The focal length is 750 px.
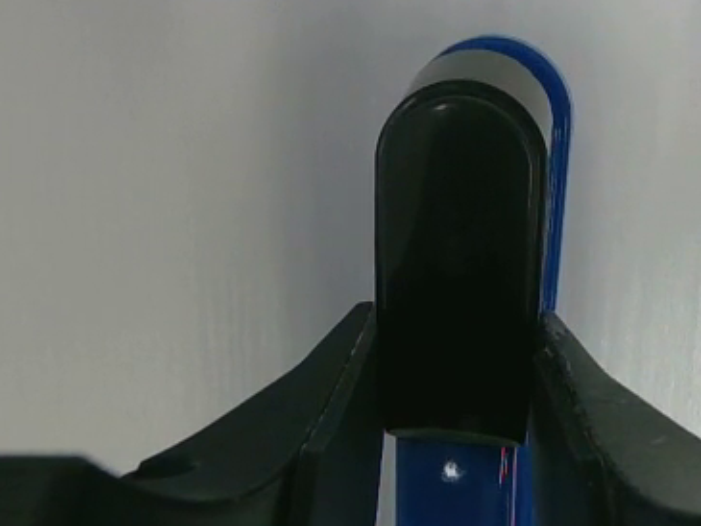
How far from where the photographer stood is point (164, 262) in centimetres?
21.1

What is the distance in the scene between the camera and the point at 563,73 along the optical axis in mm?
191

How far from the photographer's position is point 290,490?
0.226ft

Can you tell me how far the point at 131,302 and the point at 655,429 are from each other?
0.160 m

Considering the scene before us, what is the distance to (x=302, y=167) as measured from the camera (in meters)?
0.203

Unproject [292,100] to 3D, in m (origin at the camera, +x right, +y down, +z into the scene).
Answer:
(-0.015, -0.043, 0.202)

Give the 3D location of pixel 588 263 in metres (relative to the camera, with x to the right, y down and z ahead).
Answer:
(0.064, 0.000, 0.195)

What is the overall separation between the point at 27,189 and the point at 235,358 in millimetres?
72

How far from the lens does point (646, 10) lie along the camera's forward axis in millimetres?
187

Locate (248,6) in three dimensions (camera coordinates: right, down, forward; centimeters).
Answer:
(-2.7, -6.8, 20.1)

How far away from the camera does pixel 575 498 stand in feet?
0.222

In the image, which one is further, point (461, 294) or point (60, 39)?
point (60, 39)

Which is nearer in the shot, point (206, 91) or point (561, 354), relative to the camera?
point (561, 354)

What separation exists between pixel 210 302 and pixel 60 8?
0.088m

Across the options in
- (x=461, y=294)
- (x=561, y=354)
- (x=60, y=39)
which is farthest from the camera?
(x=60, y=39)

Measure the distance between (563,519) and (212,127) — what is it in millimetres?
156

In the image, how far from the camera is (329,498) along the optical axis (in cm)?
7.9

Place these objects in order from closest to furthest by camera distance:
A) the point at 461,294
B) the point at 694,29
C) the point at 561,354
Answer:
1. the point at 561,354
2. the point at 461,294
3. the point at 694,29

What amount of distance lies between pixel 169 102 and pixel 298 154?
3.7cm

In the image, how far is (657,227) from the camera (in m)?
0.192

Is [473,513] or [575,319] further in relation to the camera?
[575,319]

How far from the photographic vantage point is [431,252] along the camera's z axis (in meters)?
0.134
